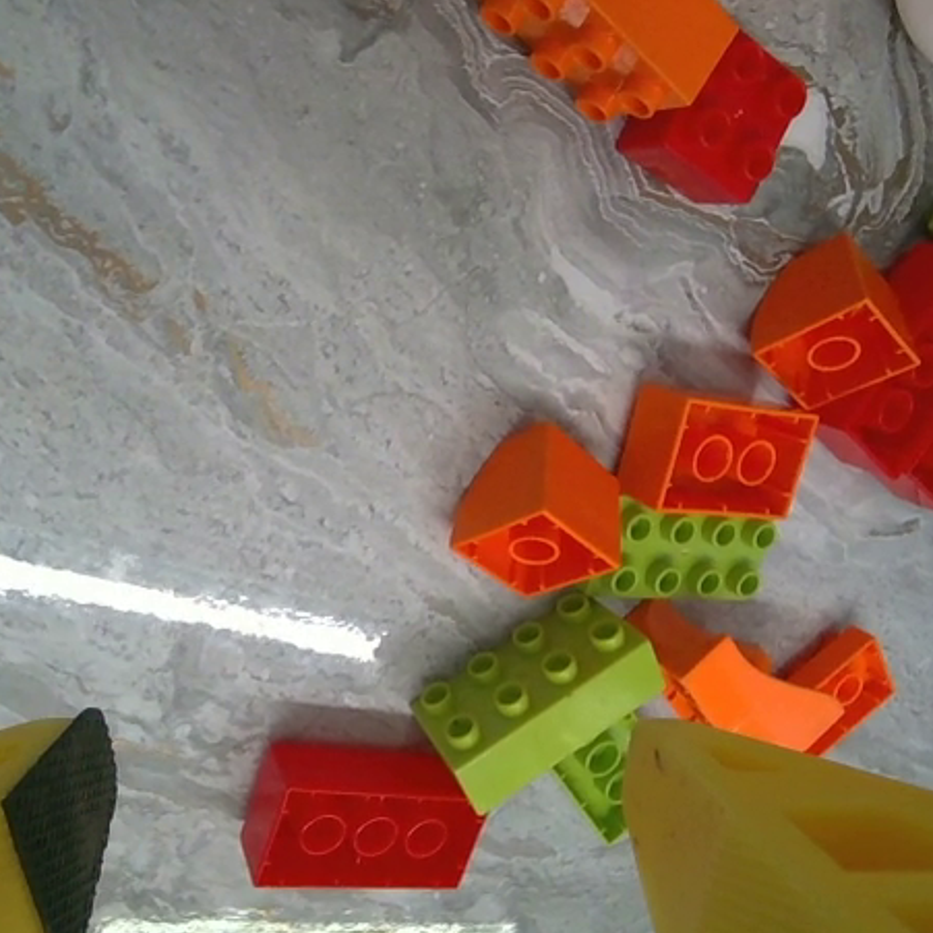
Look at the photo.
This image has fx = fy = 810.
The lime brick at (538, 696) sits 5.4 inches from the gripper's fingertips.
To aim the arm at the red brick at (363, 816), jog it 0.0 inches to the right and 4.3 inches down.
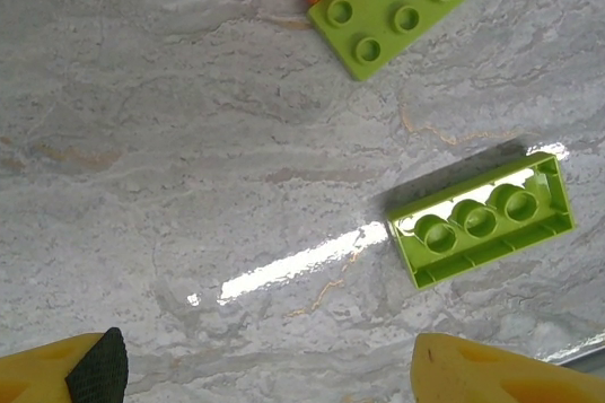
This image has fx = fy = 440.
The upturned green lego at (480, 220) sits 4.6 inches from the gripper's fingertips.
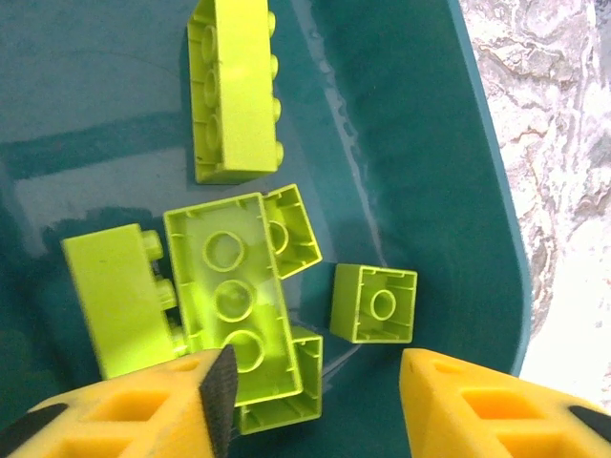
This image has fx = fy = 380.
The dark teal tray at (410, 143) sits 4.1 inches from the gripper's fingertips.
